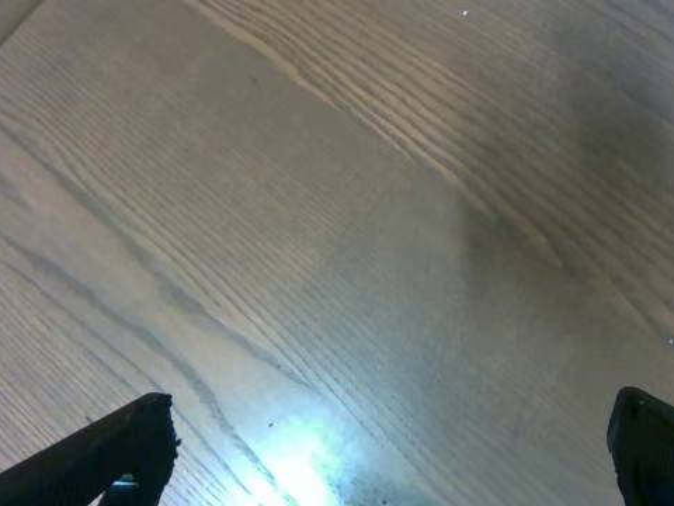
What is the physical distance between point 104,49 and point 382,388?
0.388 m

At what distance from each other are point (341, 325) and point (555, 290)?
159mm

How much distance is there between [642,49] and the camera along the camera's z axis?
337mm

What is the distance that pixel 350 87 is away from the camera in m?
0.379

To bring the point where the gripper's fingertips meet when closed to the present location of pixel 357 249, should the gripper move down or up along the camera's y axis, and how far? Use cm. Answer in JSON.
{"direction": "up", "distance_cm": 3.7}

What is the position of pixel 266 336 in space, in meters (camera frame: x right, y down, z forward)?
(-0.053, 0.064, 0.353)

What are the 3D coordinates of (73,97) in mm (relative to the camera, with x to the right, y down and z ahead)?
(-234, -139, 430)

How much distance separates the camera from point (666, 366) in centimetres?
29.3

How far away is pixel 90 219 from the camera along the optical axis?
0.402 m

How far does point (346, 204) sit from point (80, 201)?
229 millimetres

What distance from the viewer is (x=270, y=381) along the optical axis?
1.134 feet

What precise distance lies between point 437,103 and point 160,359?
29.7 cm

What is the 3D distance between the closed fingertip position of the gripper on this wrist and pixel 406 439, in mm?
248

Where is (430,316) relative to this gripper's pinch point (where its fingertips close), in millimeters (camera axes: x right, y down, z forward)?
(61, 13, 236)

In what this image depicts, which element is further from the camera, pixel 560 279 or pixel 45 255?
pixel 45 255

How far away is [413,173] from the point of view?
35.4cm

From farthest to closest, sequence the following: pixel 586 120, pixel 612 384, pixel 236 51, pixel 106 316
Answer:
1. pixel 236 51
2. pixel 106 316
3. pixel 586 120
4. pixel 612 384

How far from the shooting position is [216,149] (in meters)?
0.392

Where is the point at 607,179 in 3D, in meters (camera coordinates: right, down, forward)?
(0.203, -0.056, 0.324)

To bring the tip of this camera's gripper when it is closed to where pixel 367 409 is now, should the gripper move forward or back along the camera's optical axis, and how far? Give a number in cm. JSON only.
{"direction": "forward", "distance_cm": 23.3}

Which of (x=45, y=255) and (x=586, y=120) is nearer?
(x=586, y=120)

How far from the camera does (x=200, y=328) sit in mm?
365

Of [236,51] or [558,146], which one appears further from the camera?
[236,51]

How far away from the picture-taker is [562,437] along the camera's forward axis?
29.8 centimetres

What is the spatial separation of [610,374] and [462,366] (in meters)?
0.102

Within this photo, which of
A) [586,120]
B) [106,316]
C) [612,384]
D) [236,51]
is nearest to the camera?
[612,384]

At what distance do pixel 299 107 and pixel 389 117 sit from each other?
3.00 inches
